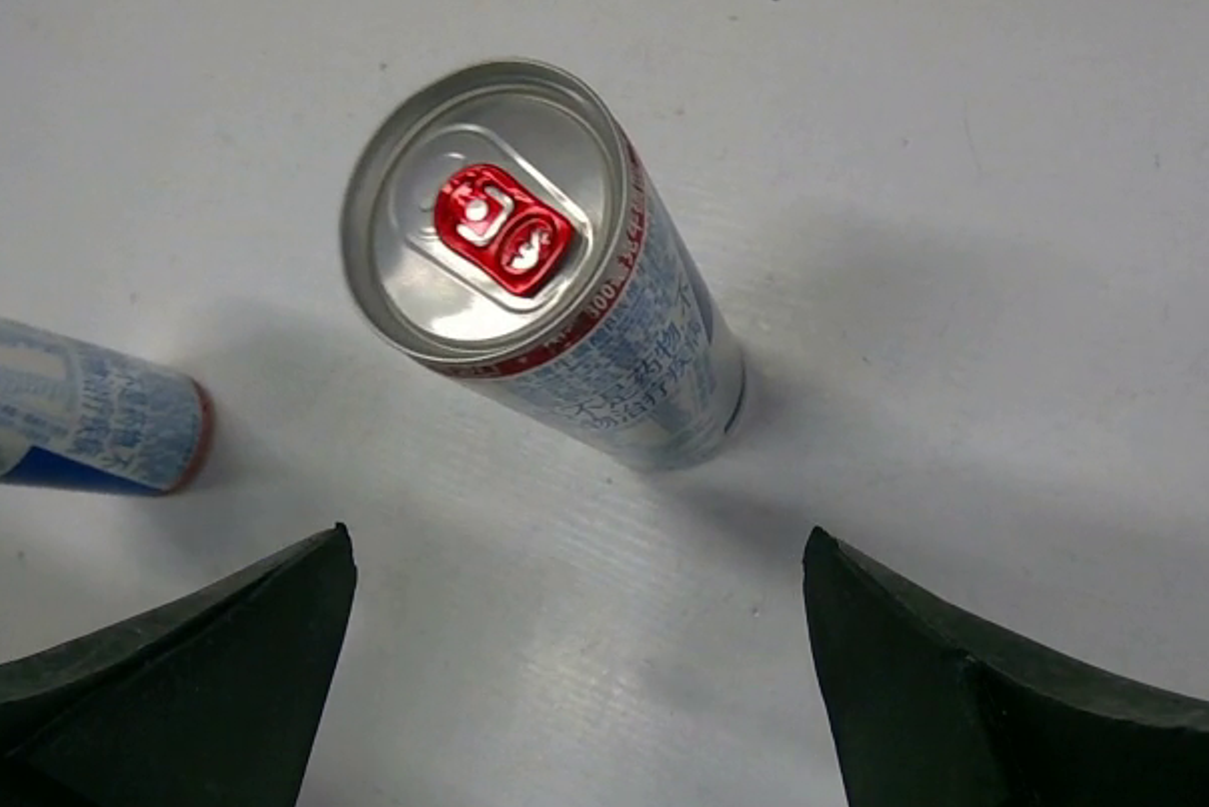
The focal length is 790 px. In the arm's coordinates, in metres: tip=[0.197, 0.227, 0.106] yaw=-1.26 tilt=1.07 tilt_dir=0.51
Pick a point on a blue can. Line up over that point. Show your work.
Blue can: at (47, 409)
Spot straight below the gripper: (698, 564)
Error right in the picture ≈ -0.187 m
Error up in the picture ≈ 0.046 m
Picture right, in the arm's axes = (cos(yaw), sin(yaw)) = (cos(-1.26), sin(-1.26)) = (0.306, -0.952)
Picture up, in the arm's axes = (-sin(yaw), cos(yaw)) = (0.952, 0.306)
Move = error right × picture right + error up × picture up = -0.187 × (0.306, -0.952) + 0.046 × (0.952, 0.306) = (-0.013, 0.192) m
Goal = tip + move = (0.197, 0.227) + (-0.013, 0.192) = (0.184, 0.419) m
Length of the move = √((-0.013)² + 0.192²) = 0.192 m
Lined up before the move (within 0.02 m)? 0.192 ≥ 0.02, so no
